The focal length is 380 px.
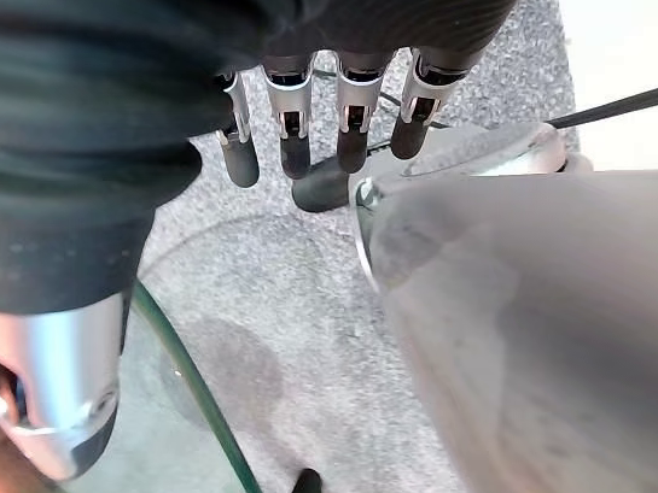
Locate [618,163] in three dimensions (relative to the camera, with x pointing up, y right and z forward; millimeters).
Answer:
(118, 411, 569)

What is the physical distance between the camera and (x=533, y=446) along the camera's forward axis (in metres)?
0.07

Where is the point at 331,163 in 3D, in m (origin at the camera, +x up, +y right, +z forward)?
(0.114, 0.002, 0.533)

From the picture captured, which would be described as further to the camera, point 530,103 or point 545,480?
point 530,103

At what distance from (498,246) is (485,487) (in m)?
0.06

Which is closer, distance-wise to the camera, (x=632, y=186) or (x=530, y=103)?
(x=632, y=186)

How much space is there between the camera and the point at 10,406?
2.12 inches

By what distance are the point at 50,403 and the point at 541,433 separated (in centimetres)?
8.0

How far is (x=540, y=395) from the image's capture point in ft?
0.23

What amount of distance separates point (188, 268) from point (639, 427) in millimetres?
638

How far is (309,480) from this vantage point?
68.5 cm

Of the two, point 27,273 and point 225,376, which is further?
point 225,376

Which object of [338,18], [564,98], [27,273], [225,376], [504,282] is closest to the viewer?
[27,273]

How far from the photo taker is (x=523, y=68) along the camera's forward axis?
0.54 metres

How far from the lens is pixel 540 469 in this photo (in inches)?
2.52

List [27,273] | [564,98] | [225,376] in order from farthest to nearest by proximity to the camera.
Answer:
[225,376], [564,98], [27,273]

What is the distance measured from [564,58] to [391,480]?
72.3 centimetres

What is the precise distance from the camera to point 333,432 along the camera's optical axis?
0.68 m

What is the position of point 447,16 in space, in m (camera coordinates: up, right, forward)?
(0.039, 0.020, 0.068)

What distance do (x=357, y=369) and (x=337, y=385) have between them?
49 mm

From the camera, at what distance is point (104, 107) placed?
0.04 meters

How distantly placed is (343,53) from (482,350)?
0.08 meters

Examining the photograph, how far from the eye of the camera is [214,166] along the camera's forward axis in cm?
58.0
